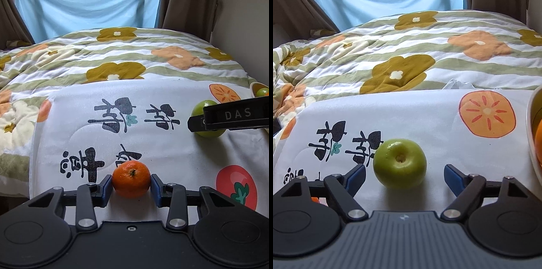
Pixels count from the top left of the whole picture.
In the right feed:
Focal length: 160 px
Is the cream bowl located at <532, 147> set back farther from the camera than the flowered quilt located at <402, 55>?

nope

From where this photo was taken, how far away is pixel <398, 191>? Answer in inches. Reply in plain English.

In this image, the depth of pixel <398, 191> is roughly 6.7 inches.

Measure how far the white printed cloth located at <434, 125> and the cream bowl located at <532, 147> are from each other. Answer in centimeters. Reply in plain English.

Measured point to point, the white printed cloth located at <434, 125> and the cream bowl located at <532, 147> are 12.4 centimeters apart.

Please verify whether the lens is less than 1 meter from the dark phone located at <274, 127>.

yep

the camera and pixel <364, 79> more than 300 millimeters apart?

yep

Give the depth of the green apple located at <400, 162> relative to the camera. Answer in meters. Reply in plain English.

The distance between the lens and the green apple located at <400, 162> is 0.142 meters.

